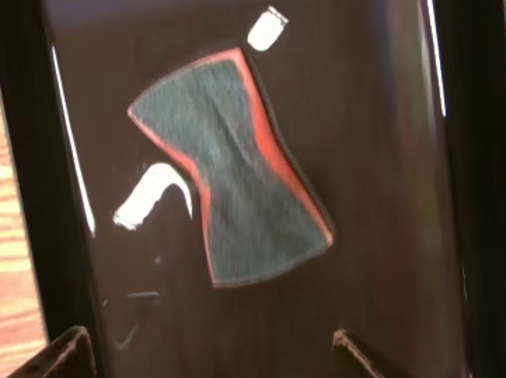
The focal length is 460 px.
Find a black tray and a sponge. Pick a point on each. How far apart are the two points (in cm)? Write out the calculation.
Black tray: at (475, 146), depth ≈ 18.7 cm
Sponge: at (199, 114), depth ≈ 17.8 cm
Difference in the image plane ≈ 11.5 cm
Depth difference = 18.7 - 17.8 = 0.9 cm
Straight-line distance = √(difference in the image plane² + depth difference²) = √(11.5² + 0.9²) = 11.5 cm
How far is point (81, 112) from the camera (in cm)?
20.6
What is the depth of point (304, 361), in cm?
21.3
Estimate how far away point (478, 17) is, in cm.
17.2
